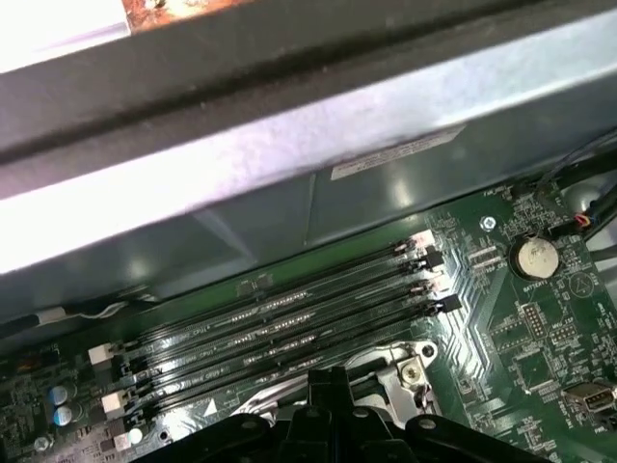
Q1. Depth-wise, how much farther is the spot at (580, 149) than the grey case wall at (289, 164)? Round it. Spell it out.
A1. Five inches

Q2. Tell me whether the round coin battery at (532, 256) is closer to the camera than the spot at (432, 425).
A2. No

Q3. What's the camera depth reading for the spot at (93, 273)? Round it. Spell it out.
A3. Four inches

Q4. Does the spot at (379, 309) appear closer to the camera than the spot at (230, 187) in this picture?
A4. No

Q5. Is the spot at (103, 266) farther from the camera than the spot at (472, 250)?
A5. No

